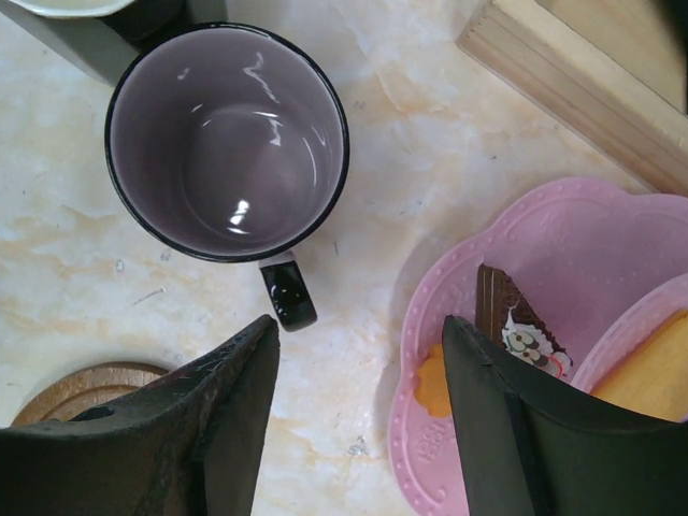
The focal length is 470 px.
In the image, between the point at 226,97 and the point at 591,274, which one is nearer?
the point at 226,97

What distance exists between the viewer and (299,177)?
26.3 centimetres

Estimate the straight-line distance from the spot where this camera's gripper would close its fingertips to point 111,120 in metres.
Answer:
0.115

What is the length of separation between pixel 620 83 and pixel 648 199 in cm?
7.7

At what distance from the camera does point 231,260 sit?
176mm

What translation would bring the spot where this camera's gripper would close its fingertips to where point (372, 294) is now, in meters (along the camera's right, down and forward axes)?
(0.011, -0.001, 0.121)

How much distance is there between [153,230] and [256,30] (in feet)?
0.272

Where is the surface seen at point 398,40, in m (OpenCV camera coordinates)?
(0.032, -0.127, 0.269)

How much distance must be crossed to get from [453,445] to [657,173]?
206 millimetres

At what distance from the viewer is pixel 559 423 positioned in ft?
0.206

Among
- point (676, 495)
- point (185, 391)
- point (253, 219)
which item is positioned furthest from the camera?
point (253, 219)

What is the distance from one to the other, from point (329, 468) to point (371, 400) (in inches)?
1.80

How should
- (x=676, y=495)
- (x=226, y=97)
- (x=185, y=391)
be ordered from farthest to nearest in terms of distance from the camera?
(x=226, y=97) > (x=185, y=391) > (x=676, y=495)

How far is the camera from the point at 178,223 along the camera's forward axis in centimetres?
21.1

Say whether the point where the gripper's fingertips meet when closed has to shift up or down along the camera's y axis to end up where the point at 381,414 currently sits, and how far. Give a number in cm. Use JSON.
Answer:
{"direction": "down", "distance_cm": 7.1}

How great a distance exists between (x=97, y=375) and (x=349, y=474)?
14.8 cm

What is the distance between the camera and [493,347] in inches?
4.37

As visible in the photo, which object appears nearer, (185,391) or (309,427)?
(185,391)

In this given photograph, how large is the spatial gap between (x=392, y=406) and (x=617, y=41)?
0.866ft

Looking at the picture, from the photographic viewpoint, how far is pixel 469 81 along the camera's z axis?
274mm

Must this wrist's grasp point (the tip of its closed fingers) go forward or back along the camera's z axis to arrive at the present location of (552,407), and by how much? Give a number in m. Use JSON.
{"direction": "back", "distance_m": 0.075}

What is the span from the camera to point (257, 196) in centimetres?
26.0

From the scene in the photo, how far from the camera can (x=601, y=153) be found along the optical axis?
283 mm

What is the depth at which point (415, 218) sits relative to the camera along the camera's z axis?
27.2cm

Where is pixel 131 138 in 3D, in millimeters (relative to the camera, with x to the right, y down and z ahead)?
(-80, -45, 182)

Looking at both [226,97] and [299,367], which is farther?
[299,367]

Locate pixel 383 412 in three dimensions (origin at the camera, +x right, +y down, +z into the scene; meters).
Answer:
(0.023, 0.091, 0.272)
